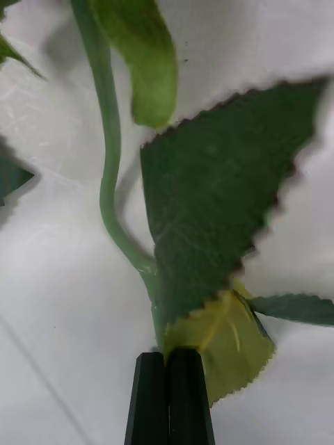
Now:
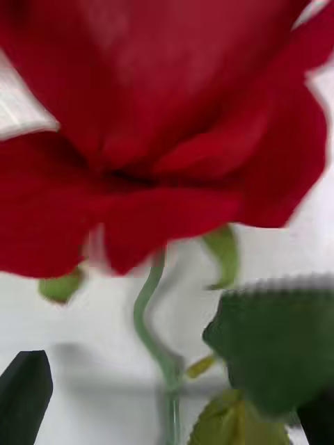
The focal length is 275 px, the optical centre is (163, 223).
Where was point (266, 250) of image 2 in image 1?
out of view
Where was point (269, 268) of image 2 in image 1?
out of view
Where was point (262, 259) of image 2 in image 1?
out of view
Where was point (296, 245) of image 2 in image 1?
out of view
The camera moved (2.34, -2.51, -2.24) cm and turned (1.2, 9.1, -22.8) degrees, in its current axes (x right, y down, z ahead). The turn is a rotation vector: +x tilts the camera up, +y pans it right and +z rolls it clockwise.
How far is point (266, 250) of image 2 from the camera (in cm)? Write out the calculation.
In image 1: out of view, so can't triangulate
Depth ≈ 9.9 cm
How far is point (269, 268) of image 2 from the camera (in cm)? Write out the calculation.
In image 1: out of view, so can't triangulate
Depth ≈ 10.0 cm
